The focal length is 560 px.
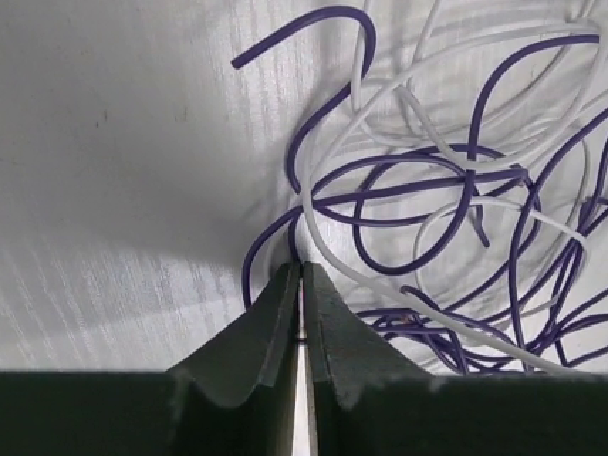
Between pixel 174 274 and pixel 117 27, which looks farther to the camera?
pixel 174 274

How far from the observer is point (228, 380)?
7.4 cm

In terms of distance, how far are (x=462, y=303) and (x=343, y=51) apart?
0.102 m

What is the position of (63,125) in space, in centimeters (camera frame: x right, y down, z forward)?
(-4.7, -2.0, 10.7)

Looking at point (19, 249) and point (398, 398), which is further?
point (19, 249)

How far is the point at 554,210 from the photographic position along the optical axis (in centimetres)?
17.6

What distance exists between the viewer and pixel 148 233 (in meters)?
0.128

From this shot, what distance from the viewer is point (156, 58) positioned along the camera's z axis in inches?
4.16

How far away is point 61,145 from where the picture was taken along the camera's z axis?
0.358 ft

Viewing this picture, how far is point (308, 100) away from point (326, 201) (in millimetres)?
29

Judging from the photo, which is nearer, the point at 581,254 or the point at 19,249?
the point at 19,249

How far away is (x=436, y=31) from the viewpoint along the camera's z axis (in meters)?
0.122

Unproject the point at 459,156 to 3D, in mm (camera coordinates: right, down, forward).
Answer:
(40, -19, 144)

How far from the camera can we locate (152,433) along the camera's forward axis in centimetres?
3.8

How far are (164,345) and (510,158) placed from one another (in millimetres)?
106

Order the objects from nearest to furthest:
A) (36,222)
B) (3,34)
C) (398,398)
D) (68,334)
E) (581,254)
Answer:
(398,398)
(3,34)
(36,222)
(68,334)
(581,254)

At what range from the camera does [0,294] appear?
0.406 ft

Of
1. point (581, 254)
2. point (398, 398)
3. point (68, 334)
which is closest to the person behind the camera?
point (398, 398)

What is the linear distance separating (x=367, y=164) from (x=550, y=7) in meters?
0.057

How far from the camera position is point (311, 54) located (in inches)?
4.55

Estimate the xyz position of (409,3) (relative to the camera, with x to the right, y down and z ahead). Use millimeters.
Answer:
(23, -48, 117)

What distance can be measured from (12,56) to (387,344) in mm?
82

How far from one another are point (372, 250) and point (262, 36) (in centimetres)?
7.1
